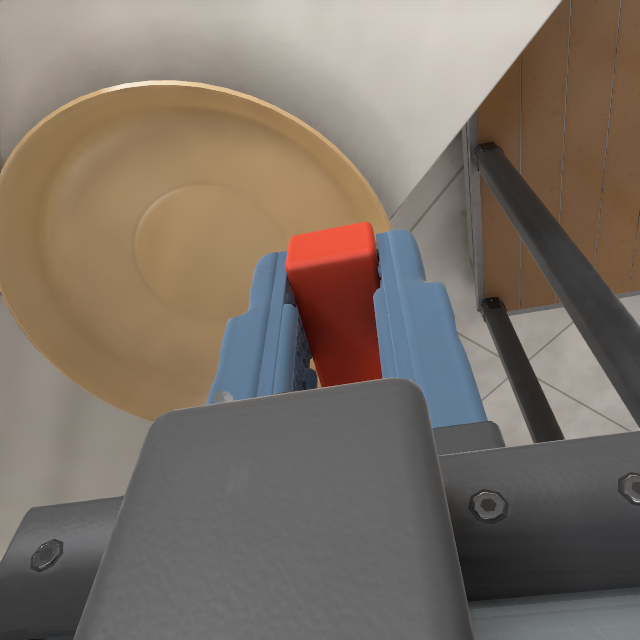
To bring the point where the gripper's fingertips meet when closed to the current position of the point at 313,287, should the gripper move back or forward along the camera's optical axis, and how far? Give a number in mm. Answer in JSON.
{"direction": "back", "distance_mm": 19}

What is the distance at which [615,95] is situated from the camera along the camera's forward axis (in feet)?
3.51

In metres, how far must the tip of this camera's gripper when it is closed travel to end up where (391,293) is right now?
0.04

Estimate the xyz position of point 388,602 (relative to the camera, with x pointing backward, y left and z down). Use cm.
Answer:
(-3.8, -0.5, 2.0)

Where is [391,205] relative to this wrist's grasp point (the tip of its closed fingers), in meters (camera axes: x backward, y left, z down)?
(-0.201, -0.042, -0.067)

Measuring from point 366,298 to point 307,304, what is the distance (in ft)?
0.05

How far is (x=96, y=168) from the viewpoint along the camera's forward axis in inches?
12.93

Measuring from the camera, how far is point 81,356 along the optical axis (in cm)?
38.9

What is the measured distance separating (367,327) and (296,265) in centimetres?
2.7

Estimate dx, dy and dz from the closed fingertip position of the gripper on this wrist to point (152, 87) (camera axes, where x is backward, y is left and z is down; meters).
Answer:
(-0.106, 0.091, -0.106)

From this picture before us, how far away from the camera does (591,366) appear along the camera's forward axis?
66.35 inches

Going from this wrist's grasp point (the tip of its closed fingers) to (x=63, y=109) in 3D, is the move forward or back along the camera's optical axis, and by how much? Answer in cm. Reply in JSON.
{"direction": "forward", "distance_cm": 11.3}

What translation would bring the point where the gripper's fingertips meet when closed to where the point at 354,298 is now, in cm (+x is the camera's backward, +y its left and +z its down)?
(1.7, -0.3, 0.6)

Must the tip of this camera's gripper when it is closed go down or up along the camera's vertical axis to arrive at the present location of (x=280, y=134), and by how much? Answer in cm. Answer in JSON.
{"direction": "up", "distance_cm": 9.7}

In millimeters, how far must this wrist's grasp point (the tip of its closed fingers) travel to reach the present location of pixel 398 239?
25

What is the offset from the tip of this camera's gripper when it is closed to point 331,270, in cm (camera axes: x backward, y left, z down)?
(2.3, 0.4, -0.1)

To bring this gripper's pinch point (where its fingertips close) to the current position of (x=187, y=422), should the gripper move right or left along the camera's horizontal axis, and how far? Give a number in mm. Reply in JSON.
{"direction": "left", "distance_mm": 21}

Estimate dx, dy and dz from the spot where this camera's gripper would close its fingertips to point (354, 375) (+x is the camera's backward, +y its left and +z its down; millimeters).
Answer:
(1, -4, 28)

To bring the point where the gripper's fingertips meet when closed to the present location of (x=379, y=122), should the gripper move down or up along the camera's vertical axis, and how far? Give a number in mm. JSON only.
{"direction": "up", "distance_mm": 111}

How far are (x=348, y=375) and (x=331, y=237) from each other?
42 mm
